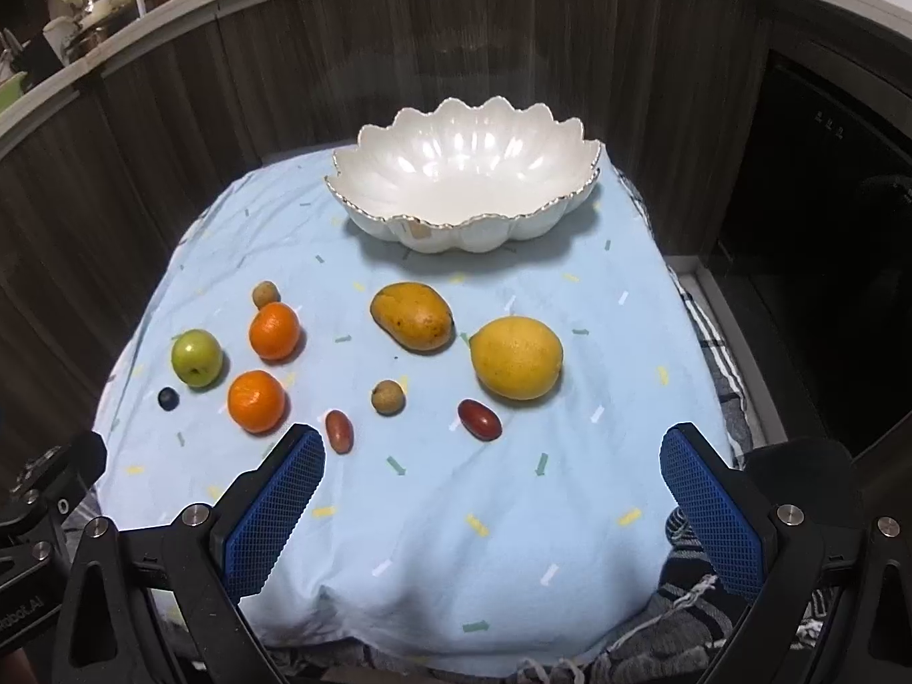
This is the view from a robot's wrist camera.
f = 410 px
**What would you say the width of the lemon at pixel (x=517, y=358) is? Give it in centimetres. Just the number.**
5.8

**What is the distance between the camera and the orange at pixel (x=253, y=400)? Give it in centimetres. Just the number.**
24.8

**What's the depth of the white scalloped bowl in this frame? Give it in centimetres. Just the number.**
48.0

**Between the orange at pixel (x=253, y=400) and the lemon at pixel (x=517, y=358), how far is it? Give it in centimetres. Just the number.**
18.4

